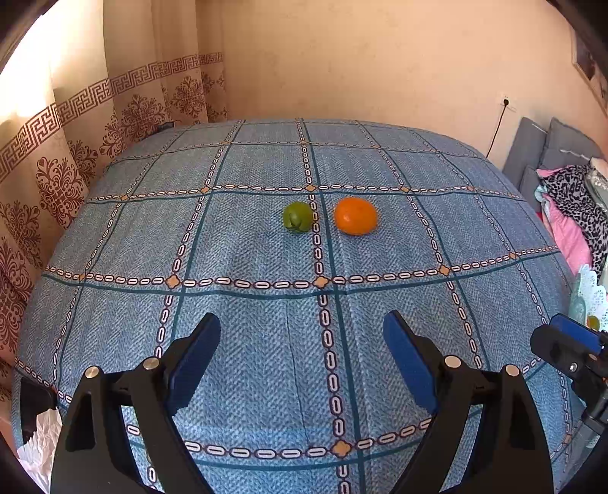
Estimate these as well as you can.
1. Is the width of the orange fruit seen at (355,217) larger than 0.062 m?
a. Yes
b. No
b.
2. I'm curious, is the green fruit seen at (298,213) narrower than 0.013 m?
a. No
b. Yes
a.
